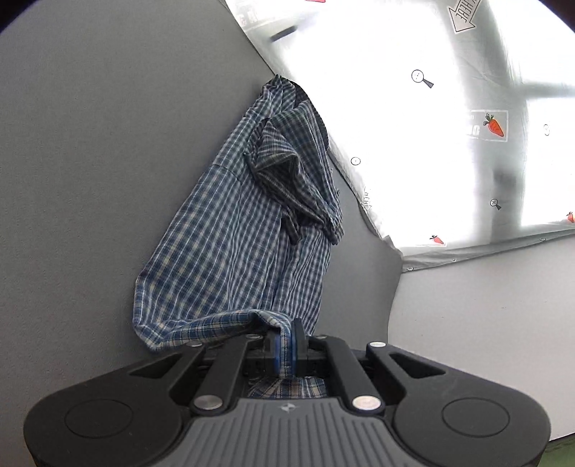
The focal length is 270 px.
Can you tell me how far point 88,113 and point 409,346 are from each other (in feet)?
3.15

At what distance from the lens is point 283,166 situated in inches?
13.02

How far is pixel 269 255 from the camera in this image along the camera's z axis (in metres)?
0.33

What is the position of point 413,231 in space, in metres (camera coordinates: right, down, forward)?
(0.440, -0.099, 0.854)

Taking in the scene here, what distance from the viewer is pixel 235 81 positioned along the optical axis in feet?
1.17

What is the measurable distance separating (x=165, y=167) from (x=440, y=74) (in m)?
0.53

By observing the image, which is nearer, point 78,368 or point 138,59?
point 78,368

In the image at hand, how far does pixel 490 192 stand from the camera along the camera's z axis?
0.60 m

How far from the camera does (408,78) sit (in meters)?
0.41

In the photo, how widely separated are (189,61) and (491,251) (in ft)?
3.41

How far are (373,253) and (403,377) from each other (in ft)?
2.68

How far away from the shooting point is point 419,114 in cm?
47.4

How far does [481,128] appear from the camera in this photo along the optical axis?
1.427 ft

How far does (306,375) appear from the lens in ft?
0.32

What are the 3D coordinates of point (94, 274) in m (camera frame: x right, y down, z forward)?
(-0.150, 0.011, 0.171)

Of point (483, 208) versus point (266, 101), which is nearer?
point (266, 101)

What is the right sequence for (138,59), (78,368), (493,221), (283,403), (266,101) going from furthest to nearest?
1. (493,221)
2. (266,101)
3. (138,59)
4. (78,368)
5. (283,403)

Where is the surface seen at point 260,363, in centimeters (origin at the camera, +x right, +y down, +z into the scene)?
(-0.9, 3.8, 9.5)

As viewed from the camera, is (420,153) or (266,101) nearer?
(266,101)

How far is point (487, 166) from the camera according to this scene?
527mm

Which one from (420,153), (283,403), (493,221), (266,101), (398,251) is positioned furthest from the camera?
(398,251)

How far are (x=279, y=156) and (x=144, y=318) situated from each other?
0.768 ft

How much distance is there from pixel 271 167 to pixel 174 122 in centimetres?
13.5
